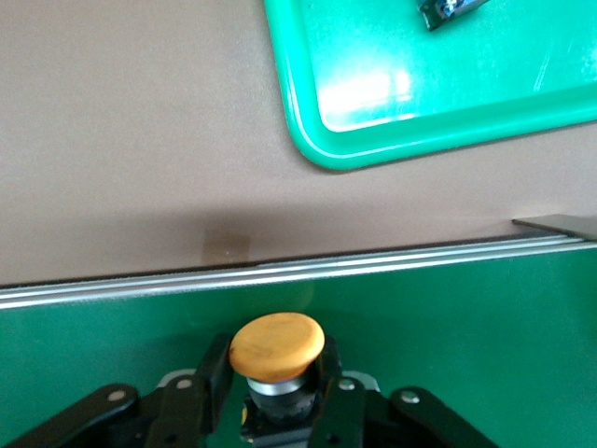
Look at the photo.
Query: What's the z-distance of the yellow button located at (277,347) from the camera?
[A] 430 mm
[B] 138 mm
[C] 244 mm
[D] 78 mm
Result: [B]
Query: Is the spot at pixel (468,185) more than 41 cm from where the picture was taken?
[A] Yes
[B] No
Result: [B]
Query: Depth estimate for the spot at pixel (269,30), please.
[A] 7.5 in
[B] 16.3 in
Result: [A]
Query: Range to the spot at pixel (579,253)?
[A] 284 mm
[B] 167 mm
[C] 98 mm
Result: [B]
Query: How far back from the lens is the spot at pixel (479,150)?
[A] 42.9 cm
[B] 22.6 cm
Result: [B]
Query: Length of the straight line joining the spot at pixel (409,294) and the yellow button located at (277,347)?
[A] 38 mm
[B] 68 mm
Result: [B]
